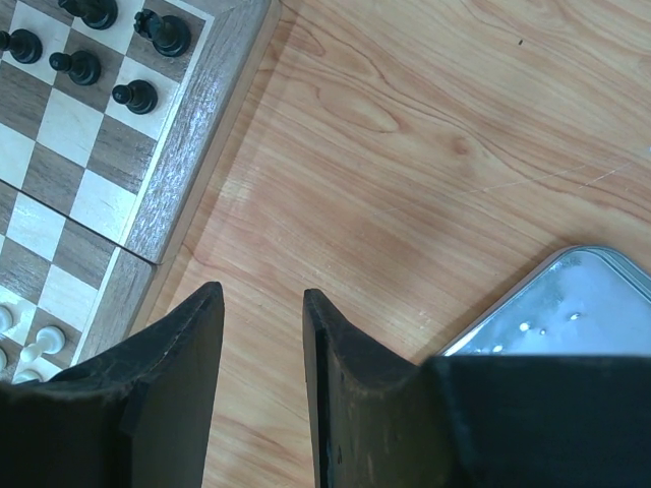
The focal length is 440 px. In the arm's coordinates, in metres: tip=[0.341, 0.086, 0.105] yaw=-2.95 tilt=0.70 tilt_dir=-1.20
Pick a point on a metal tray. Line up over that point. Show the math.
Metal tray: pixel (586, 307)
Going straight down, the gripper lands at: (295, 242)
Error right in the picture: about 0.145 m
Error up in the picture: about -0.028 m
Picture right, in the arm's axes = (cos(yaw), sin(yaw)) = (cos(-2.95), sin(-2.95)) = (-0.982, -0.190)
Picture up, in the arm's axes = (-sin(yaw), cos(yaw)) = (0.190, -0.982)
Move = error right * picture right + error up * picture up = 0.145 * (-0.982, -0.190) + (-0.028) * (0.190, -0.982) = (-0.148, 0.000) m
Goal = tip + move = (0.341, 0.086) + (-0.148, 0.000) = (0.193, 0.086) m
Distance to move = sqrt((-0.148)^2 + 0.000^2) = 0.148 m
Lined up before moving (within 0.02 m)? 0.148 >= 0.02, so no
